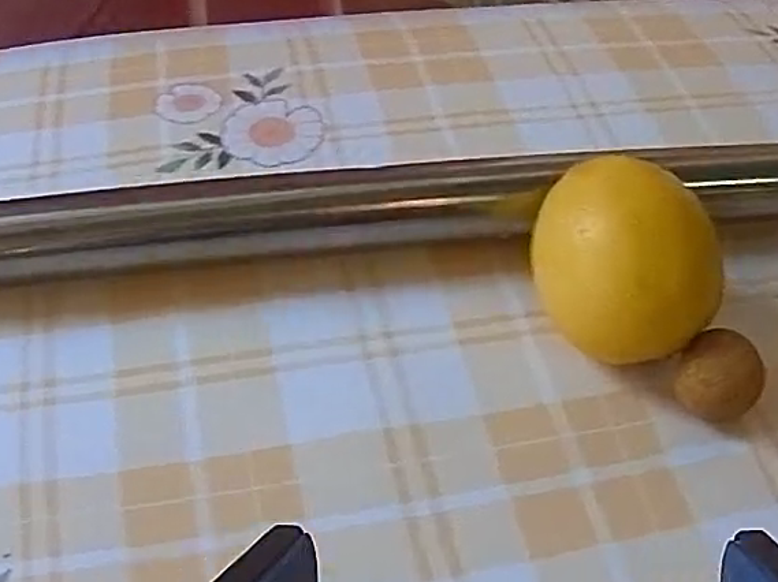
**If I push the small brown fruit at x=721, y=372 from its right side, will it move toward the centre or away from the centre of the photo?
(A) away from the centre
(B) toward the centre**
(B)

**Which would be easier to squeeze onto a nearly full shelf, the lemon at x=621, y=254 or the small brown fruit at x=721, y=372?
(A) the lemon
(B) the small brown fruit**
(B)

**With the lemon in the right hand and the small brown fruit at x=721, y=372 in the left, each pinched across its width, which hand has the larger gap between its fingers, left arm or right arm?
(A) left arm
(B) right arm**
(B)

